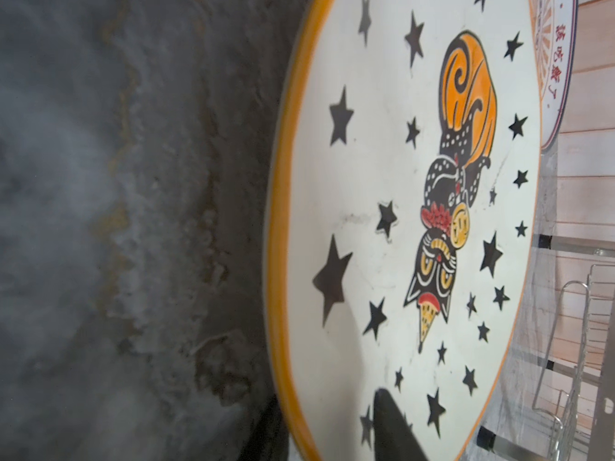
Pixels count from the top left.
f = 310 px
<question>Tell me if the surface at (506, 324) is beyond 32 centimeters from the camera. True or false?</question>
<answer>false</answer>
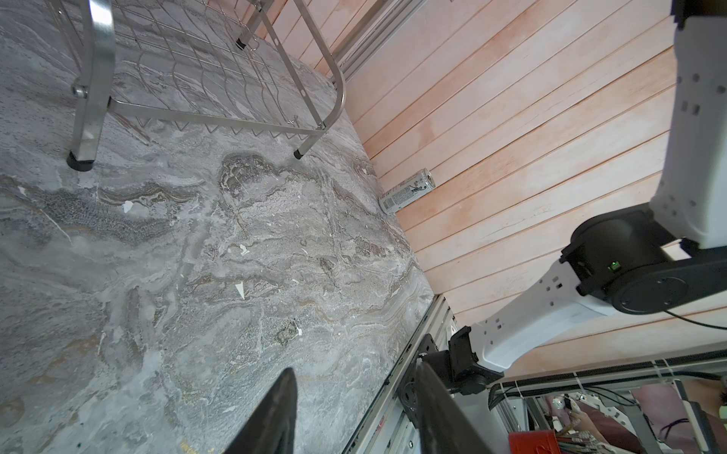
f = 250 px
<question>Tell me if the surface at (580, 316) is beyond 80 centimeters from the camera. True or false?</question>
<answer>false</answer>
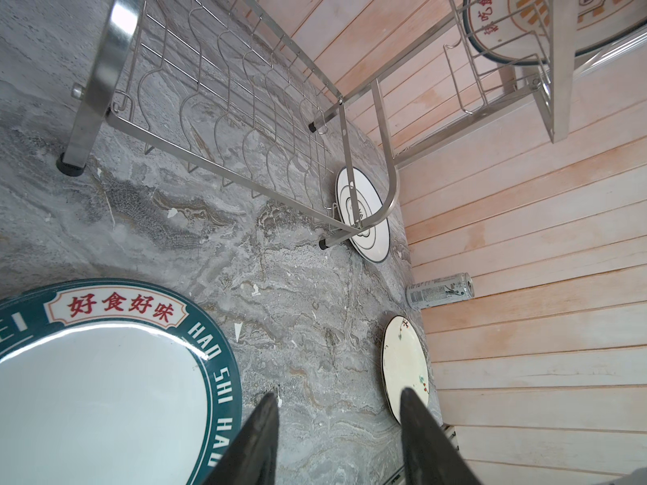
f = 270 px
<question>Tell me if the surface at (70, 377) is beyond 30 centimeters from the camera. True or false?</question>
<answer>false</answer>
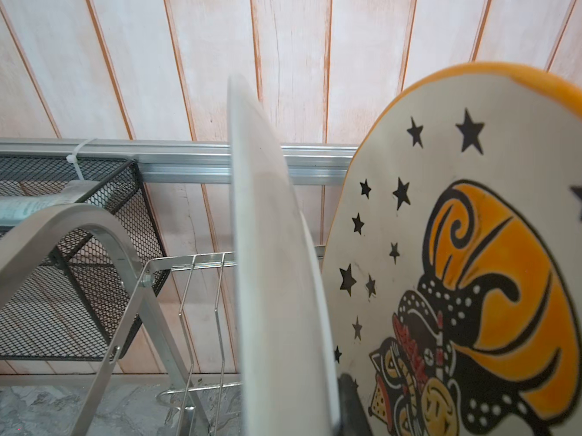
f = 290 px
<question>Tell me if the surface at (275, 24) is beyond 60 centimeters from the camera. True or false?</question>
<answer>false</answer>
